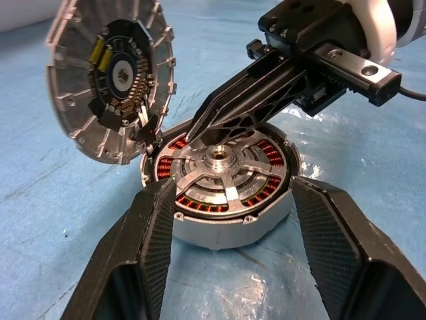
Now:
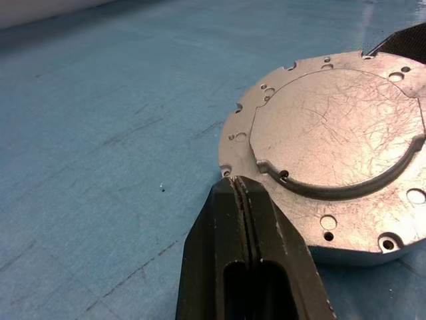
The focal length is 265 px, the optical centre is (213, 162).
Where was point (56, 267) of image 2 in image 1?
out of view
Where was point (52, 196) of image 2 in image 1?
out of view
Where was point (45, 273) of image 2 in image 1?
out of view
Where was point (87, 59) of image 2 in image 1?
out of view
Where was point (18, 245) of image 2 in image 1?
out of view
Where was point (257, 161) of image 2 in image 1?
moved
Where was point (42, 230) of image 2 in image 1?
out of view
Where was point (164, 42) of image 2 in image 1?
hidden
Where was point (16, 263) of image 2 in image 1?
out of view
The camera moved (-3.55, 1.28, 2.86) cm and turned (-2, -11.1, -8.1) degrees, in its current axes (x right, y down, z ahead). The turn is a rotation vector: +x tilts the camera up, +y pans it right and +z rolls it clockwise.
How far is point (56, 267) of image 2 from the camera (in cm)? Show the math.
In image 1: out of view, so can't triangulate
Depth by eye ≈ 12.5 cm
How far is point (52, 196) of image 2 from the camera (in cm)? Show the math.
In image 1: out of view, so can't triangulate
Depth by eye ≈ 15.8 cm
